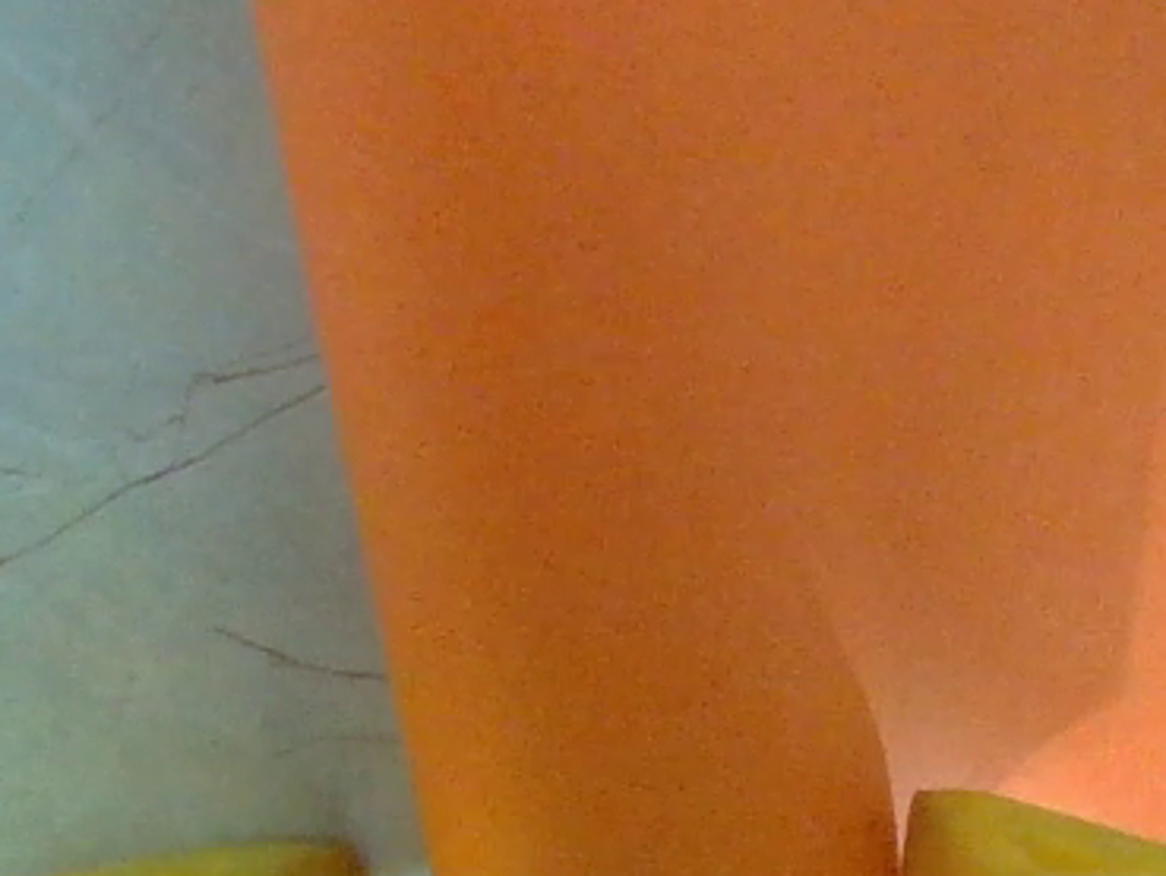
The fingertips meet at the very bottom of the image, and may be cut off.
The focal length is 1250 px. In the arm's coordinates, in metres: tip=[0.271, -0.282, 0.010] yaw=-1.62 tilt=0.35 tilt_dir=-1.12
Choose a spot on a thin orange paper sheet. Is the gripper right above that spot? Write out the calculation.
Thin orange paper sheet: pixel (857, 67)
Where the gripper would land: (602, 860)
Offset right in the image: about 0.017 m
Offset up in the image: about 0.057 m
Image right, in the arm's axes = (cos(yaw), sin(yaw)) = (cos(-1.62), sin(-1.62)) = (-0.049, -0.999)
Image up, in the arm's axes = (-sin(yaw), cos(yaw)) = (0.999, -0.049)
Move = offset right * image right + offset up * image up = 0.017 * (-0.049, -0.999) + 0.057 * (0.999, -0.049) = (0.056, -0.020) m
Goal = tip + move = (0.271, -0.282) + (0.056, -0.020) = (0.327, -0.302) m
Distance to move = sqrt(0.056^2 + (-0.020)^2) = 0.059 m
Lined up (within 0.02 m)? 0.059 >= 0.02, so no
